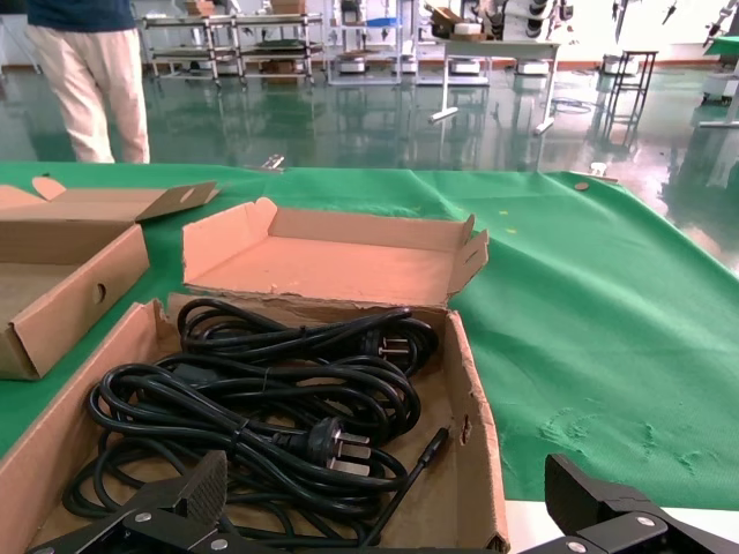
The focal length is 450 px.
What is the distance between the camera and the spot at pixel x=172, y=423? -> about 26.5 cm
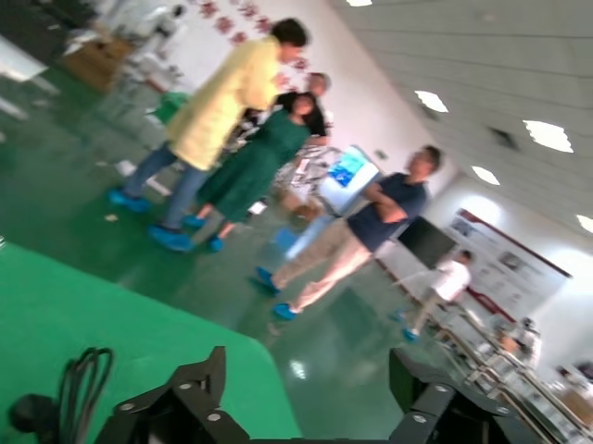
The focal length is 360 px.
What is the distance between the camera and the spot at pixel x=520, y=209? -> about 565.2 cm
